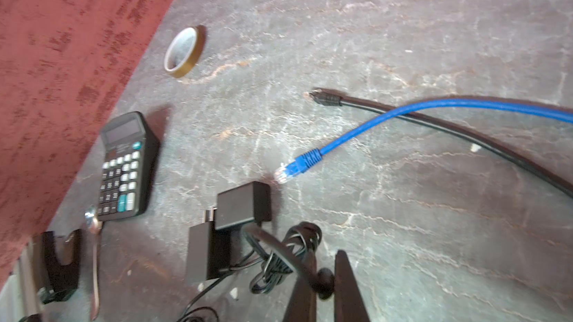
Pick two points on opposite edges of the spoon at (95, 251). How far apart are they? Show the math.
Actual span ≈ 15.3 cm
Edge pixels: (93, 205), (98, 313)
Span in pixels = sqrt((98 - 93)^2 + (313 - 205)^2) = 108 px
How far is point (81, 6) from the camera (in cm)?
48.3
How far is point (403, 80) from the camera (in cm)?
20.8
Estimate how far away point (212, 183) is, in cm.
28.5
